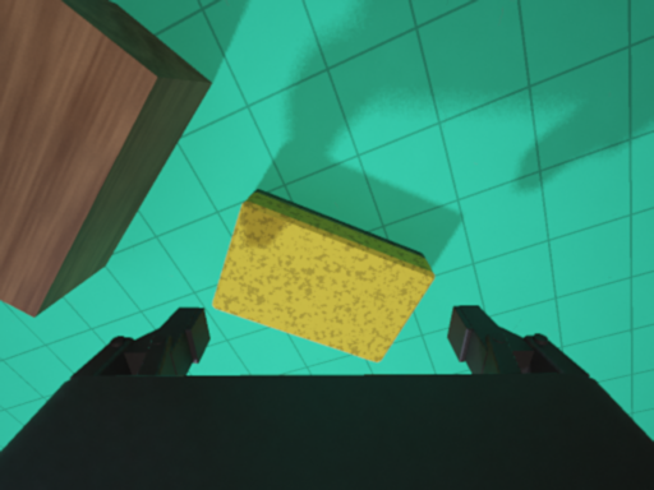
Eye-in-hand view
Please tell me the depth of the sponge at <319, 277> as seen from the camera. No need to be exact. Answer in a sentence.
Relative to the camera, the sponge at <319, 277> sits at a depth of 165 mm.
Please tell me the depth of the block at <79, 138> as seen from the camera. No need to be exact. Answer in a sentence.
Relative to the camera, the block at <79, 138> sits at a depth of 114 mm.
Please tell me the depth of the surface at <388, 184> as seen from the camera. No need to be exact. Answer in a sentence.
Relative to the camera, the surface at <388, 184> sits at a depth of 169 mm.
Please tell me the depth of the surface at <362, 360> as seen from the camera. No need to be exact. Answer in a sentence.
Relative to the camera, the surface at <362, 360> sits at a depth of 224 mm.
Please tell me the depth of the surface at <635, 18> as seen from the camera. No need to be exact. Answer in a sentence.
Relative to the camera, the surface at <635, 18> sits at a depth of 135 mm.
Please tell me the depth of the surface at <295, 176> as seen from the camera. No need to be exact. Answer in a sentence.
Relative to the camera, the surface at <295, 176> sits at a depth of 169 mm.
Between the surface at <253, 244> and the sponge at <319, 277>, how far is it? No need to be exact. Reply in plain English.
Straight-line distance, the sponge at <319, 277> to the surface at <253, 244>: 38 mm.
